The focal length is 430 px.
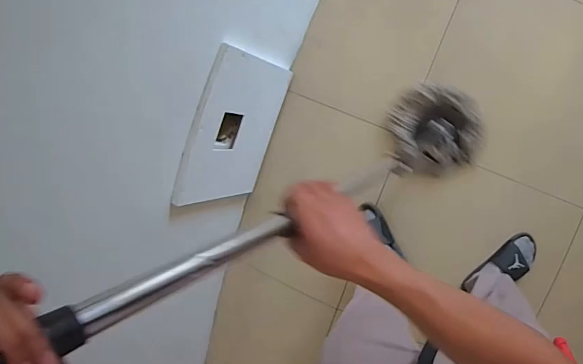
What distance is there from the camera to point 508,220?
108.8 cm

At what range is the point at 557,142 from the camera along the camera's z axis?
1006mm

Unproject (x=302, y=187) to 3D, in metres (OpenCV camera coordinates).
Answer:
(0.012, 0.006, 0.503)

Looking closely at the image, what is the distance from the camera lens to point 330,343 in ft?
2.345

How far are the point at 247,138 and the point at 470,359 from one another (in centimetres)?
95.7

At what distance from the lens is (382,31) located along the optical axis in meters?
1.179

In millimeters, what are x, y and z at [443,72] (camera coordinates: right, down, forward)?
(422, -312, 1117)

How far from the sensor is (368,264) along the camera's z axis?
1.373 ft

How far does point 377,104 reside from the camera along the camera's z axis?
118.2 cm

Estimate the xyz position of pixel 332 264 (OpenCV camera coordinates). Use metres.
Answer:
(0.040, 0.085, 0.438)

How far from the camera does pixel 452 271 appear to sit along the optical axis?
3.713ft

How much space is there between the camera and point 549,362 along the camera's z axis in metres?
0.293

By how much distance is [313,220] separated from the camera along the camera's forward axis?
46.2 centimetres
